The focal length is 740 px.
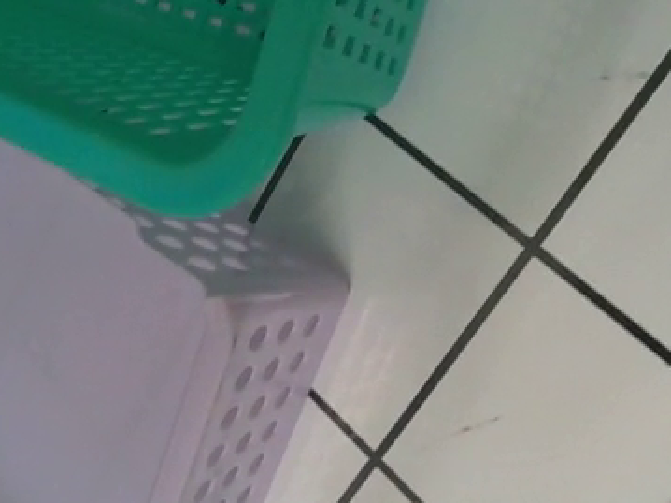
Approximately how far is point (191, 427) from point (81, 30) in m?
0.197

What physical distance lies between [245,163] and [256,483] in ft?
0.530

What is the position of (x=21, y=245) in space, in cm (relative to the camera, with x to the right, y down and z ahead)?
(-15.7, -0.2, 38.4)

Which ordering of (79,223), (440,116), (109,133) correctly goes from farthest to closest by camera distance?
(79,223) > (440,116) > (109,133)

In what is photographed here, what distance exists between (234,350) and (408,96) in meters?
0.109

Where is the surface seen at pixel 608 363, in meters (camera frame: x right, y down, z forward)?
(0.086, 0.035, 0.225)

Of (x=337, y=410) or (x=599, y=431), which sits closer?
(x=599, y=431)

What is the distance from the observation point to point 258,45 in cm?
29.6

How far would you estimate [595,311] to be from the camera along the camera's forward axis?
0.227 metres

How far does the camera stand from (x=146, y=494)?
0.339 m

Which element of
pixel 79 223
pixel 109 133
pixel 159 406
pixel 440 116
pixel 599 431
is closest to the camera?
pixel 109 133

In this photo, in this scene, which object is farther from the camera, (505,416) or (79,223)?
(79,223)

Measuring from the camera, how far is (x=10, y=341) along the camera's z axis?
0.392 meters

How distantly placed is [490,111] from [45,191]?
23.0 cm

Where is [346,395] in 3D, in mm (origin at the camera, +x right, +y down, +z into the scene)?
(5, 55, 280)

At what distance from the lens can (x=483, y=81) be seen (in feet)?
0.811

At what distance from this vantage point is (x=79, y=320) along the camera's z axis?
361 mm

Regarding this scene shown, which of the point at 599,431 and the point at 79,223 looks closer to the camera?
the point at 599,431

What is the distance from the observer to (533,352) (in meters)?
0.239

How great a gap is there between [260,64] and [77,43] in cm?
16.1

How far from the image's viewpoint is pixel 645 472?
218 mm

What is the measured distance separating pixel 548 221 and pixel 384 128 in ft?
0.231

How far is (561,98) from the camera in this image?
0.232 m
